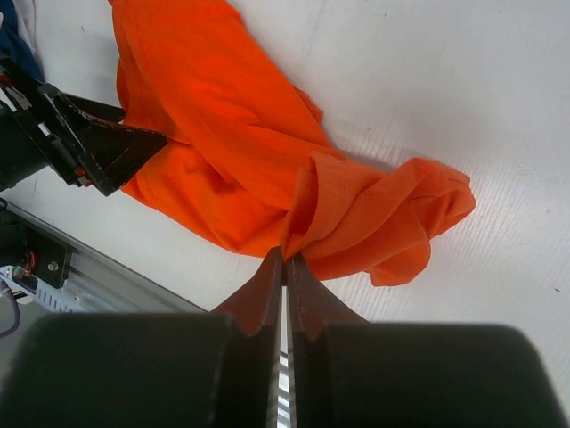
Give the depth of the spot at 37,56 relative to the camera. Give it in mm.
468 millimeters
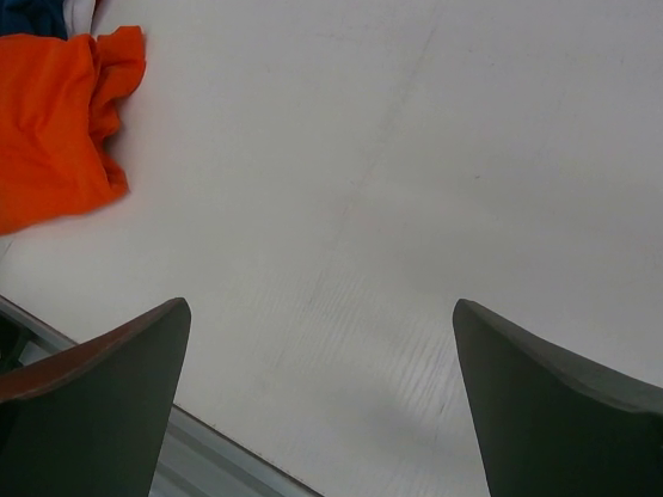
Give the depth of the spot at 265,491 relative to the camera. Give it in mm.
330 millimeters
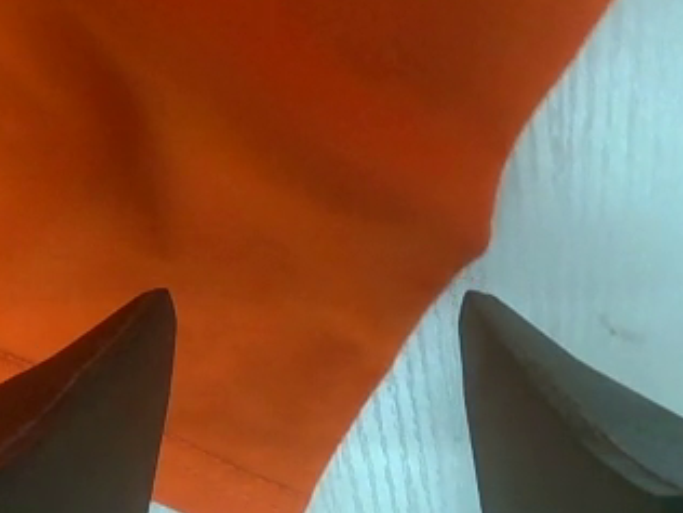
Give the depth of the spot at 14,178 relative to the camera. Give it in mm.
153 millimeters
